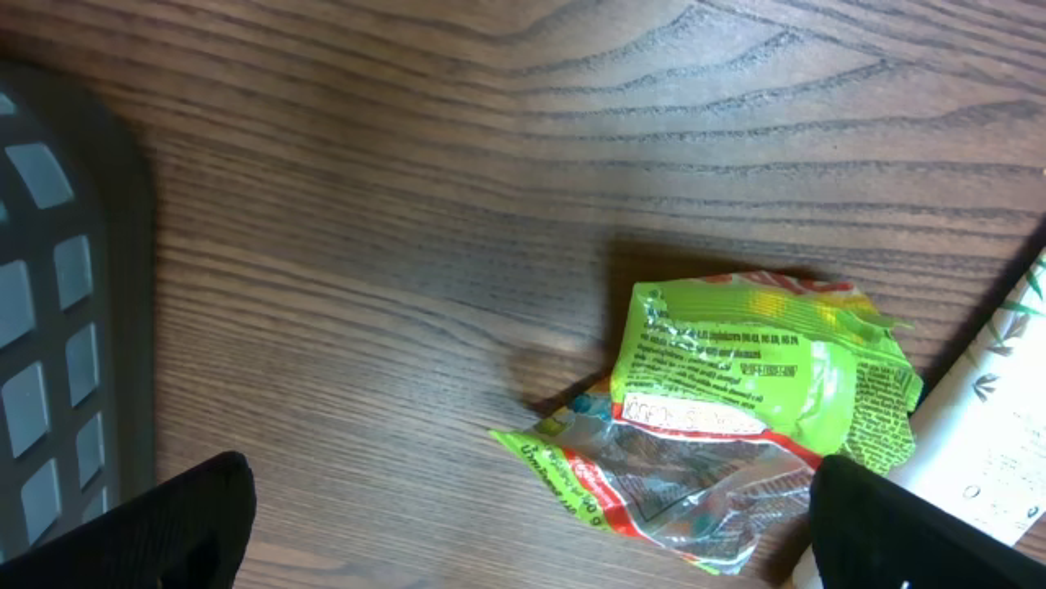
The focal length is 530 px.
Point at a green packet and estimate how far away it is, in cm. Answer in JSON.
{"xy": [764, 382], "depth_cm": 16.3}
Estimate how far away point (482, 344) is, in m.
0.224
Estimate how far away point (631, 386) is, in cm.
17.9
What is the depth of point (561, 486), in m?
0.207
